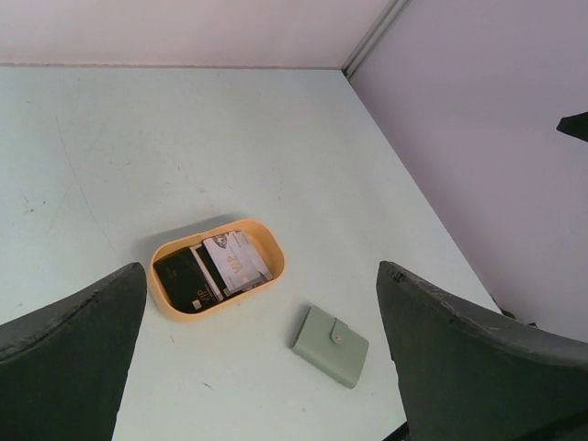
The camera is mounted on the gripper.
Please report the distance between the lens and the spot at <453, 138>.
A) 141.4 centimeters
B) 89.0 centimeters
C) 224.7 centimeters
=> B
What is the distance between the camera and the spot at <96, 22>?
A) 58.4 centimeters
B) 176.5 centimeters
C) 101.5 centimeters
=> A
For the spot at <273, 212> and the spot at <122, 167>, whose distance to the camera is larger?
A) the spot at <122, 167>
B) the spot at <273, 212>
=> B
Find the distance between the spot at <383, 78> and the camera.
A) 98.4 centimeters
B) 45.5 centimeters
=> A
